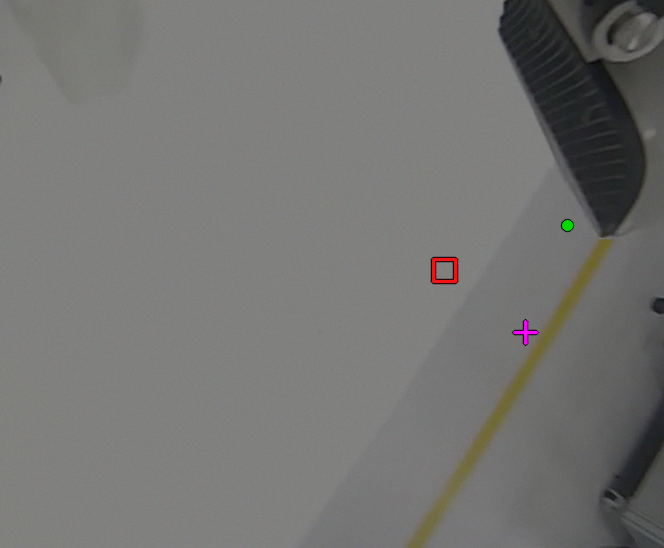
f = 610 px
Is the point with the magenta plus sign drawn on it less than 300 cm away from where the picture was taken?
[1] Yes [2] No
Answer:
[1]
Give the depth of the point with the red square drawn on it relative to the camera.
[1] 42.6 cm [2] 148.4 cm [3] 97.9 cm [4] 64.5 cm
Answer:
[1]
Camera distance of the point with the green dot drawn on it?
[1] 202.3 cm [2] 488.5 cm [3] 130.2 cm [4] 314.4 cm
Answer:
[1]
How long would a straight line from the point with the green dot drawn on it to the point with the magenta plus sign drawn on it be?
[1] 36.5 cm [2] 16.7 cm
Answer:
[1]
